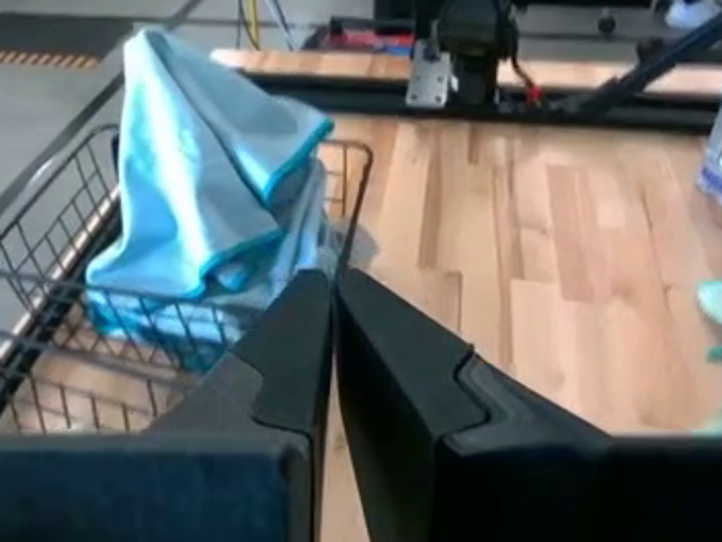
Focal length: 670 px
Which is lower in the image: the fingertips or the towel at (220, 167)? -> the fingertips
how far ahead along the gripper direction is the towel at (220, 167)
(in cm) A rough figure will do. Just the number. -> 37
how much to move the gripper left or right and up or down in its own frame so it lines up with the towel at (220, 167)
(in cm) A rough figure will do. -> 5 to the left and 10 down
